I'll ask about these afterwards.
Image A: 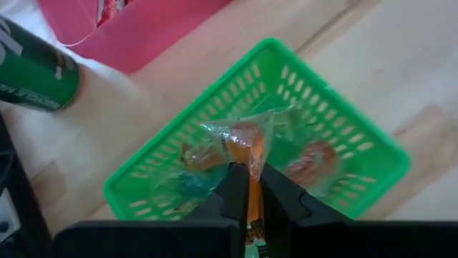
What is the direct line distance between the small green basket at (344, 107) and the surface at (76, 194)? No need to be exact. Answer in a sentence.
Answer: The distance is about 241 millimeters.
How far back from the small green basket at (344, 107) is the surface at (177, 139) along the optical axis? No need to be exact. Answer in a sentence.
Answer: My estimate is 29 millimeters.
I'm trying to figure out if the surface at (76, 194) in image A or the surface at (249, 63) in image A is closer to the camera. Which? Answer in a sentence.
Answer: I'd say the surface at (249, 63) in image A.
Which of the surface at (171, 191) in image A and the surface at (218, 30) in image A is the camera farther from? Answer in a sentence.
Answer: The surface at (218, 30) in image A is the more distant one.
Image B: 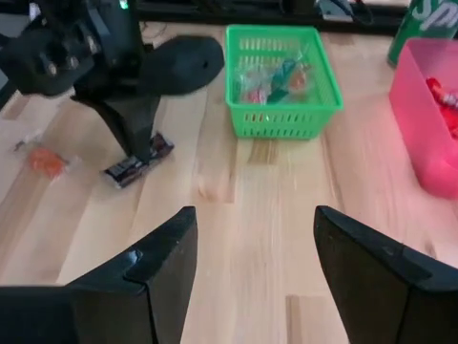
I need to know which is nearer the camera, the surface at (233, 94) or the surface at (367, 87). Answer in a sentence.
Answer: The surface at (233, 94) is nearer the lens.
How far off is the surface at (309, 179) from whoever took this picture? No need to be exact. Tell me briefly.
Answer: Around 307 millimeters.
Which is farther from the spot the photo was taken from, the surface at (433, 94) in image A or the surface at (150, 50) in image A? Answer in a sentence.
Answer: The surface at (150, 50) in image A, it's more distant.
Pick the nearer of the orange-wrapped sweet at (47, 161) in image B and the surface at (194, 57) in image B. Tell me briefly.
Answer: The surface at (194, 57) in image B.
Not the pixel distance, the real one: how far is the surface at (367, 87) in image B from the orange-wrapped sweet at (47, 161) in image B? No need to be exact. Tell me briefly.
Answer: Straight line: 388 millimeters.
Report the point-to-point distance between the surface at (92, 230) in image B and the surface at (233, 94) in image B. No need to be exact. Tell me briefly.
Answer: Straight line: 192 millimeters.
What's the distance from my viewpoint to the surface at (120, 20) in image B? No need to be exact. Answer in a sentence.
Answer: Its depth is about 229 millimeters.
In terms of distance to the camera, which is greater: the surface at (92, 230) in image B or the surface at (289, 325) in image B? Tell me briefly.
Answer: Probably the surface at (92, 230) in image B.
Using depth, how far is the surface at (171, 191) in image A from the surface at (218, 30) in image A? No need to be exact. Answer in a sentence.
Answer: That's roughly 156 millimeters.
